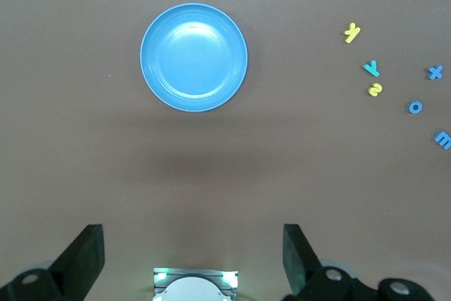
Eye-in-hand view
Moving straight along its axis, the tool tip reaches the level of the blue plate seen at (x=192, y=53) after 42.3 centimetres.
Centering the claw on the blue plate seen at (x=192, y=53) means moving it 3.0 centimetres to the left and 14.4 centimetres up.
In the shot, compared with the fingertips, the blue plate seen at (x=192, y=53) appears higher.
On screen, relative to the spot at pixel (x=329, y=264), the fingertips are higher.
